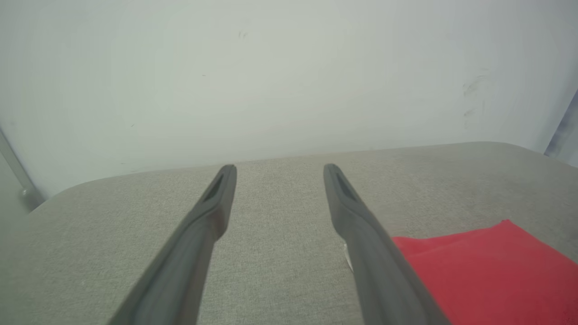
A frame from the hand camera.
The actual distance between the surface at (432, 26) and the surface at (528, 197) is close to 504 mm.
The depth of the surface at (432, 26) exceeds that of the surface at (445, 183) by 233 mm.
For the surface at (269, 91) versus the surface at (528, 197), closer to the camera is the surface at (528, 197).
